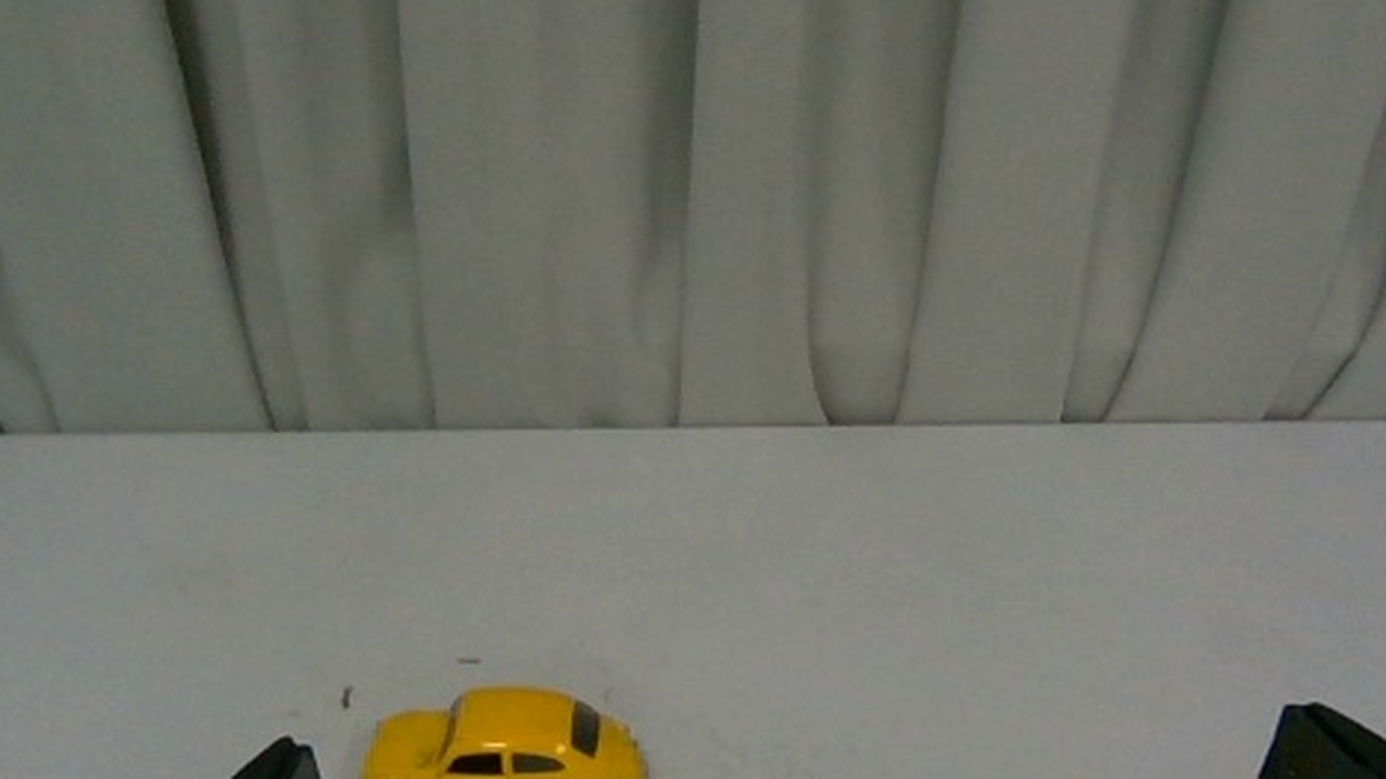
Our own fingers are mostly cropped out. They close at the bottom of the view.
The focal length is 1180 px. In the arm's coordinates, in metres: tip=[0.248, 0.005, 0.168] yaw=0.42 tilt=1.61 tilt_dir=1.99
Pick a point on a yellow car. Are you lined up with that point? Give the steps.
Yellow car: at (504, 762)
Going straight down, the gripper lands: below the picture
Offset right in the picture ≈ -0.063 m
Offset up in the picture ≈ 0.232 m
Picture right, in the arm's axes = (cos(yaw), sin(yaw)) = (cos(0.42), sin(0.42)) = (0.913, 0.408)
Picture up, in the arm's axes = (-sin(yaw), cos(yaw)) = (-0.408, 0.913)
Move = offset right * picture right + offset up * picture up = -0.063 * (0.913, 0.408) + 0.232 * (-0.408, 0.913) = (-0.152, 0.186) m
New position = tip + move = (0.248, 0.005) + (-0.152, 0.186) = (0.096, 0.191) m
Length of the move = sqrt((-0.152)^2 + 0.186^2) = 0.240 m
Lined up (within 0.02 m)? 0.240 >= 0.02, so no
